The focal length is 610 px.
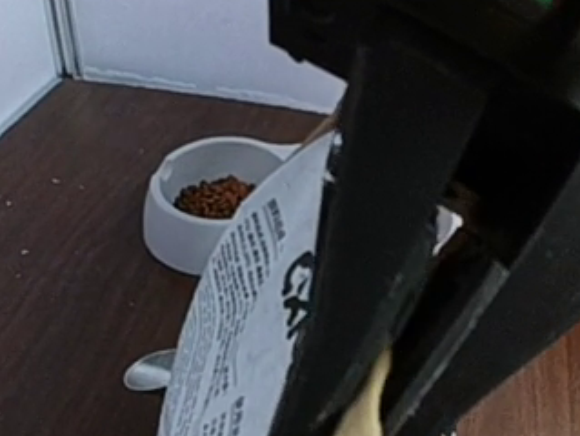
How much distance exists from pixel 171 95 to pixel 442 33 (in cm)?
74.0

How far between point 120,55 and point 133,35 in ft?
0.139

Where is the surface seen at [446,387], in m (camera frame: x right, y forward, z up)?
(0.024, 0.088, -0.026)

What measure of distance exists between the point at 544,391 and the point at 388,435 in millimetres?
422

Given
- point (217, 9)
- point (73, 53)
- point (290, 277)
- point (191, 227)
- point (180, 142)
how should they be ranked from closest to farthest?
1. point (290, 277)
2. point (191, 227)
3. point (180, 142)
4. point (217, 9)
5. point (73, 53)

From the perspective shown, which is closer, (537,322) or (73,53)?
(537,322)

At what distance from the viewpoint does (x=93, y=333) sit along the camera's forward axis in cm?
48.9

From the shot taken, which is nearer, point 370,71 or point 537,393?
point 370,71

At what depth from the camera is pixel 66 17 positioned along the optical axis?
2.689ft

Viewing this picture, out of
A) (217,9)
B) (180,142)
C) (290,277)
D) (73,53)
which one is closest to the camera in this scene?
(290,277)

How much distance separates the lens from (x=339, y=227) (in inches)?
3.48

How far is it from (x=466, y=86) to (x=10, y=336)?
19.38 inches

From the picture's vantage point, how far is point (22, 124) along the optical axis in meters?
0.742

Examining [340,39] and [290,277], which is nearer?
[340,39]

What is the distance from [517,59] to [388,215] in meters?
0.030

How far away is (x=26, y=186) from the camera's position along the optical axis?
0.642 metres

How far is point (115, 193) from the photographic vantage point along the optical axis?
632mm

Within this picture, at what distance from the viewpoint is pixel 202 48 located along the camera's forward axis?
816mm

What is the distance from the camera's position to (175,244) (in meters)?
0.537

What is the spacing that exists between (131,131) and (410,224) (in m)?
0.682

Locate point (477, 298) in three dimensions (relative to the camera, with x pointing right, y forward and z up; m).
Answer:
(0.028, 0.087, -0.012)

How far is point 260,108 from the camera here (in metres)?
0.766

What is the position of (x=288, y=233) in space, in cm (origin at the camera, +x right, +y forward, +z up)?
(-0.1, 20.0, -0.5)
